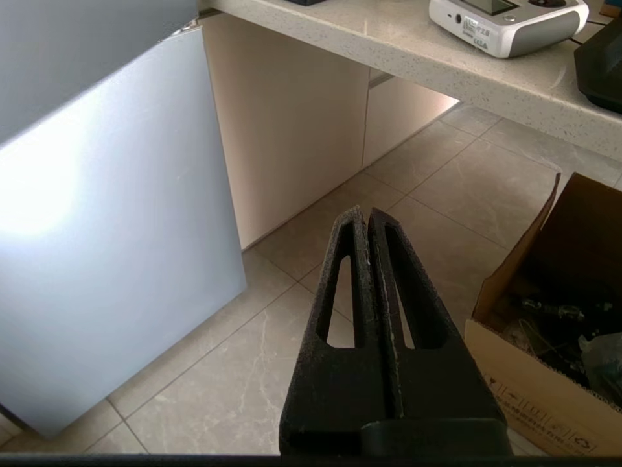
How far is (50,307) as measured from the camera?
0.807m

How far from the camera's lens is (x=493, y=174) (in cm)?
166.7

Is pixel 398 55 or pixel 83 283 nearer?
pixel 398 55

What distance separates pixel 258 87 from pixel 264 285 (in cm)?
58.2

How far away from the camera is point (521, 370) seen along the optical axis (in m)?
0.792

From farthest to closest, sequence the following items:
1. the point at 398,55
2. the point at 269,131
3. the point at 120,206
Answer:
the point at 269,131 → the point at 120,206 → the point at 398,55

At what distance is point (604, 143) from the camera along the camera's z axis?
0.456 metres

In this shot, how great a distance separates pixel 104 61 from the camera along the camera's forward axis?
2.228 feet

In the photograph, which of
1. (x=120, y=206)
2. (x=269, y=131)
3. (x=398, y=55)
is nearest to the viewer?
(x=398, y=55)

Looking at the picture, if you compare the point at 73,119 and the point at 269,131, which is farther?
the point at 269,131

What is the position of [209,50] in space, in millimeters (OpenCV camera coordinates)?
(-208, -380, 881)

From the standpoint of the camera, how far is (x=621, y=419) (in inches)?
27.14

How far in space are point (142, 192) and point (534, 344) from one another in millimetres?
1053

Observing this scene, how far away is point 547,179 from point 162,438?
161.0 cm

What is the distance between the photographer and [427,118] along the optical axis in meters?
1.800

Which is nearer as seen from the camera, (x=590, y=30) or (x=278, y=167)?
(x=590, y=30)

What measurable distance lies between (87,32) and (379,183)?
1.176 metres

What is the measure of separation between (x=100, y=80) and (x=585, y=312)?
1241 mm

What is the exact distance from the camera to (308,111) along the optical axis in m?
1.202

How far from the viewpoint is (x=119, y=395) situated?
1083 mm

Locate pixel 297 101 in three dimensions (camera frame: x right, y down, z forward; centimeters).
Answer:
(-3.5, -36.0, 115.2)

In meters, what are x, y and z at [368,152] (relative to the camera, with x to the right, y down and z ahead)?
(0.220, -0.302, 1.564)

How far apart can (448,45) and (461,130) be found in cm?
141.6
